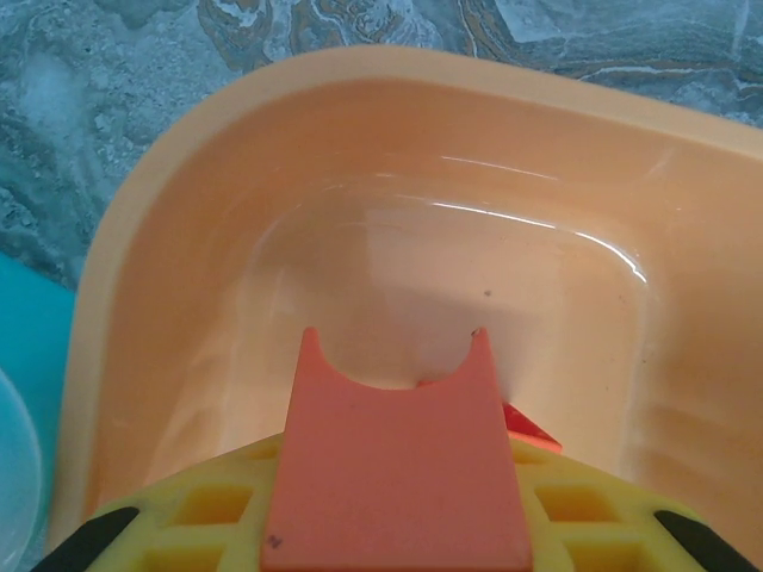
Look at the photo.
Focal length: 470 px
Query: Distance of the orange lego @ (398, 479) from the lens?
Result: Estimated at 6.0 centimeters.
